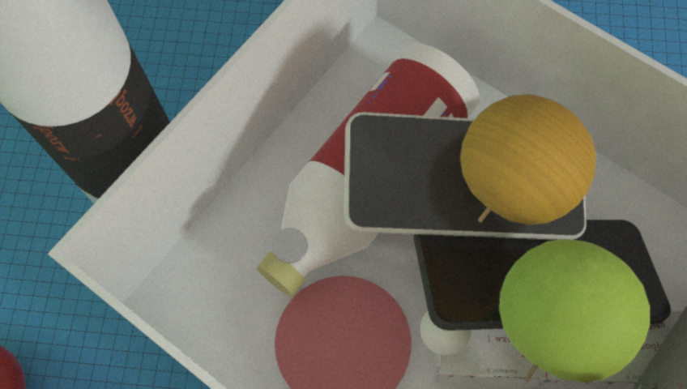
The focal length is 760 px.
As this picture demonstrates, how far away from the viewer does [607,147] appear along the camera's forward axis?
0.540m

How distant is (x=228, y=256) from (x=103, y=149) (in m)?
0.128

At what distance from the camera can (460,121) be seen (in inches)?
18.76

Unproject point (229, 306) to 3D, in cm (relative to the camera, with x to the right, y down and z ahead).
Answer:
(-7.7, 7.6, 51.7)

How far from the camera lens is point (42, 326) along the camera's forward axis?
0.519m

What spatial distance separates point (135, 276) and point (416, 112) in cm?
21.8

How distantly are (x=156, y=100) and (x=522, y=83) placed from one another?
0.837 ft

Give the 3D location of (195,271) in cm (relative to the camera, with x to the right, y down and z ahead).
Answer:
(-10.2, 5.4, 52.7)

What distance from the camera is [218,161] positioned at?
0.514m

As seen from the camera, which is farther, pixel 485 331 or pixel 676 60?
pixel 676 60

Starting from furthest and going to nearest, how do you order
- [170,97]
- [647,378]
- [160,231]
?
[170,97] → [160,231] → [647,378]

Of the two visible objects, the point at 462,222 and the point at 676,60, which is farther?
the point at 676,60

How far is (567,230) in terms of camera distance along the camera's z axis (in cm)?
47.3

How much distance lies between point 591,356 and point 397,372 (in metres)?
0.153

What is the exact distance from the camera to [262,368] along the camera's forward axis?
19.75 inches

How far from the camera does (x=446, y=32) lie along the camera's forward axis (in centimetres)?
55.6

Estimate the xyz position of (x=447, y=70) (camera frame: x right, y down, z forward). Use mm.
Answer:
(69, -82, 507)

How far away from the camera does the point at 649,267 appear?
479 mm

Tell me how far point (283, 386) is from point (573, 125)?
0.246 m

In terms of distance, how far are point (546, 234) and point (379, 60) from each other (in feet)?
0.650

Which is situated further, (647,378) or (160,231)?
(160,231)

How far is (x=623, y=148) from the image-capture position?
52.9 centimetres

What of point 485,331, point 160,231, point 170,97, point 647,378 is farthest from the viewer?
point 170,97
